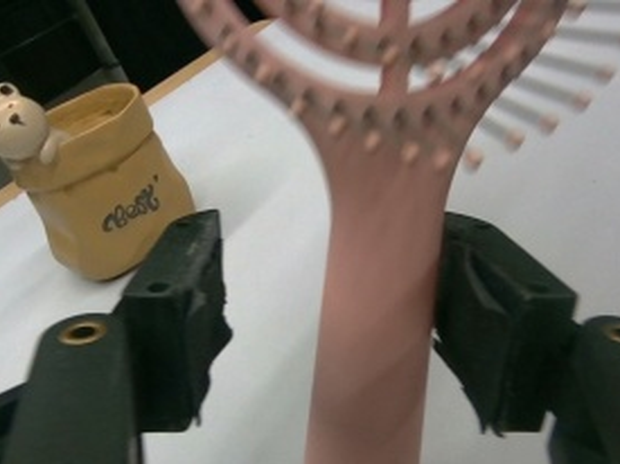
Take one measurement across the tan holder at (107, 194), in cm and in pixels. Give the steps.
True span ≈ 7.0 cm
Edges: (39, 215), (164, 151)
Span in the image = sqrt((164 - 39)^2 + (215 - 151)^2) = 140 px
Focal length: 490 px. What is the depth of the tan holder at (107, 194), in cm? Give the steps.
Depth = focal length * true span / span in the image = 490 * 7.0 / 140 = 24.5 cm
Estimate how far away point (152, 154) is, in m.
0.254
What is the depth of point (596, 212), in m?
0.208
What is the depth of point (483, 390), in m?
0.083
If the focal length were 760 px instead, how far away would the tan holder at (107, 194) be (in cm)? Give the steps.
Depth = focal length * true span / span in the image = 760 * 7.0 / 140 = 38.0 cm
